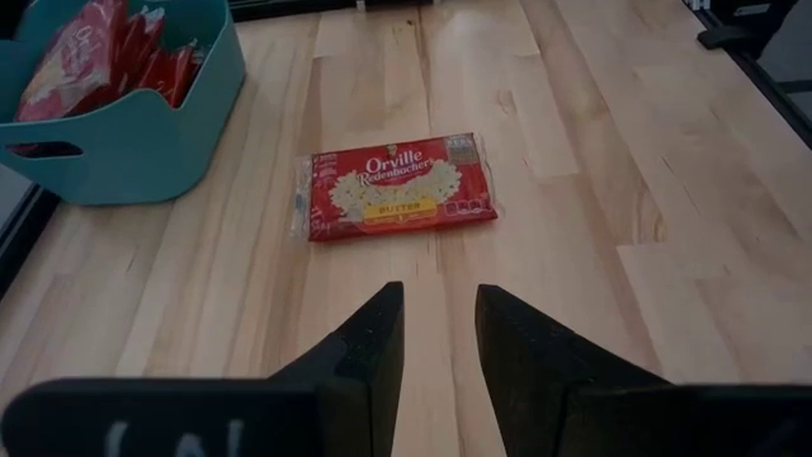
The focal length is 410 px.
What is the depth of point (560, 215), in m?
0.346
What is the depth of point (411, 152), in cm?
38.7
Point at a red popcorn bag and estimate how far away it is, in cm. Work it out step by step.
Position in the image: (404, 185)
Edges: (296, 202), (485, 175)
Span in the image = √((485 - 296)² + (202 - 175)²) = 191 px
Actual span ≈ 17.4 cm
Distance from the camera = focal length · actual span / span in the image = 410 · 17.4 / 191 = 37.4 cm
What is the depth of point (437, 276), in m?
0.323
